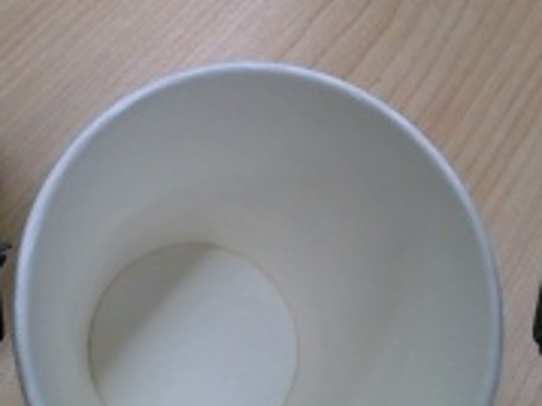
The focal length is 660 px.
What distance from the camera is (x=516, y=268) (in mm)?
197

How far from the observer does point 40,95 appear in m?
0.178

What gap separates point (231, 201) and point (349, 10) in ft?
0.311

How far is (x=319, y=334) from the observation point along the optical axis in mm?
155

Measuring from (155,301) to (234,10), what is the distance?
0.092 metres

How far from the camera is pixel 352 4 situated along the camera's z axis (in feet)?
0.696

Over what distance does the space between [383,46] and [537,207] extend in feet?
0.220

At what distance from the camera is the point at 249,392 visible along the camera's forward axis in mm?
165

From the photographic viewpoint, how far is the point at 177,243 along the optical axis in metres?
0.170

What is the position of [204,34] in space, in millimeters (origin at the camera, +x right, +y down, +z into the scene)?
(-20, -50, 196)

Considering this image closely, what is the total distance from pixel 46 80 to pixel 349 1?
0.097 m

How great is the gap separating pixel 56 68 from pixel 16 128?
0.070 ft

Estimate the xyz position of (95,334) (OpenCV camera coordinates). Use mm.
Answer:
(-44, 33, 161)

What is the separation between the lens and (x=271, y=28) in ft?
0.663

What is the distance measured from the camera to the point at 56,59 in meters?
0.183

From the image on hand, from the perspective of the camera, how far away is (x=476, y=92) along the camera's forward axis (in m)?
0.213

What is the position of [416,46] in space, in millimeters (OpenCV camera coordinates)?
(45, -49, 213)

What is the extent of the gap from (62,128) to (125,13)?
0.041 m
